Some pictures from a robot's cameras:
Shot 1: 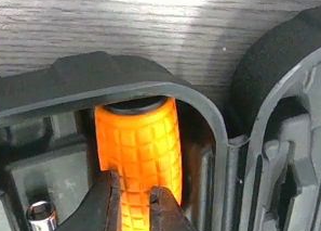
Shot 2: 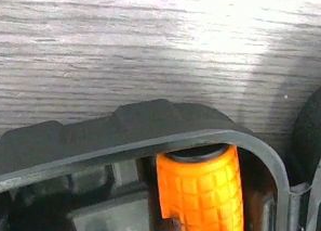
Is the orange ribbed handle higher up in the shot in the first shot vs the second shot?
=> Yes.
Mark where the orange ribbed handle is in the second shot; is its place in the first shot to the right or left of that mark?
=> Left.
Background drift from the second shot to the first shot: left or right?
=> Left.
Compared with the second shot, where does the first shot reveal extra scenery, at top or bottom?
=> Bottom.
